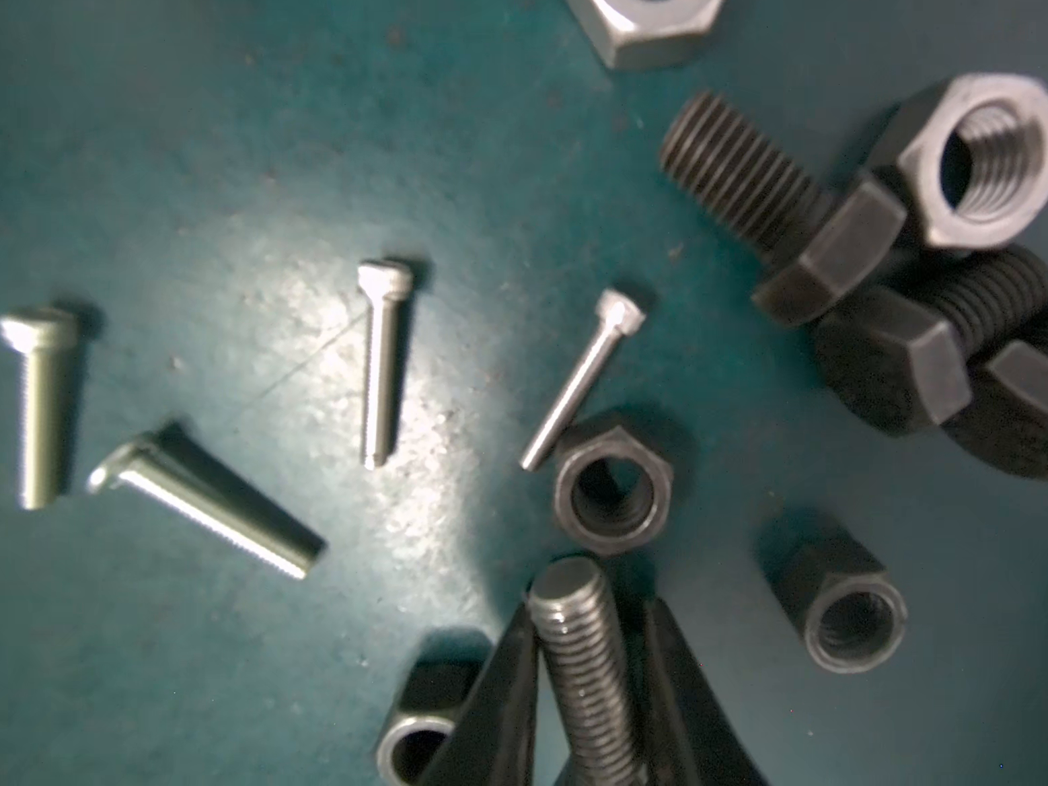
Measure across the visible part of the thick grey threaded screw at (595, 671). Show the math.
Actual size ≈ 1.4 cm
Opposite edges: (552, 684), (627, 663)
Size in the image = √((627 − 552)² + (684 − 663)²) = 78 px
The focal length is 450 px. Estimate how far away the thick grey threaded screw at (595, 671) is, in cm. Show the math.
Depth = focal length × actual size / size in the image = 450 × 1.4 / 78 = 8.1 cm
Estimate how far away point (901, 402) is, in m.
0.071
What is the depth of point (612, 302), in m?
0.079
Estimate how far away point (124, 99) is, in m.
0.074
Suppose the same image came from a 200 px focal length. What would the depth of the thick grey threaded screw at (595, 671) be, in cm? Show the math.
Depth = focal length × actual size / size in the image = 200 × 1.4 / 78 = 3.6 cm
